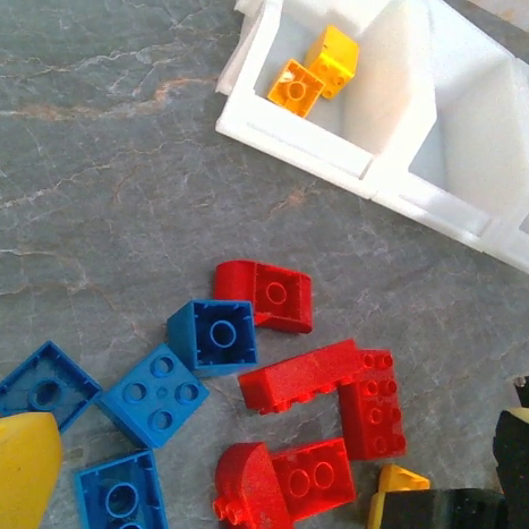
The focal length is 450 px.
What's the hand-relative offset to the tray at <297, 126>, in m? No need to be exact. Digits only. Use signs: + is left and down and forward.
-0.01, -0.03, 0.22
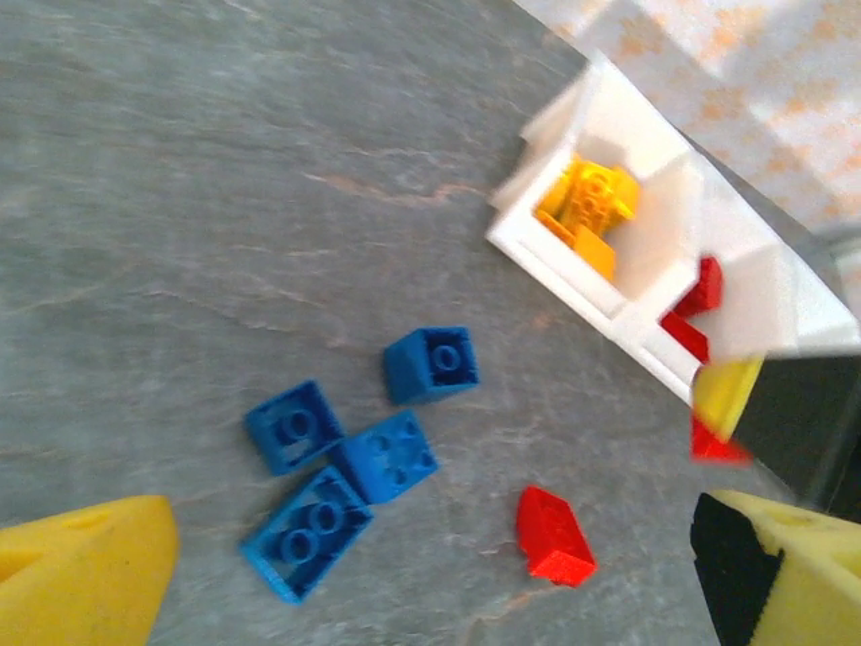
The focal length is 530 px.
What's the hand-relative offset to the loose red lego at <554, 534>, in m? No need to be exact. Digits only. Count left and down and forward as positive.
-0.07, 0.15, 0.14
